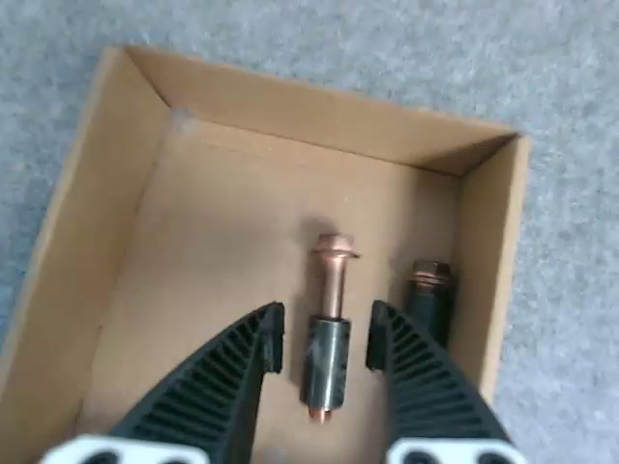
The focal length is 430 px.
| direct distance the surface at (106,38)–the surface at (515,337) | 23.9 cm |
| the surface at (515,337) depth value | 19.2 cm |
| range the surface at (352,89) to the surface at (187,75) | 7.9 cm |
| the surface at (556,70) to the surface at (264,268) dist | 17.0 cm |
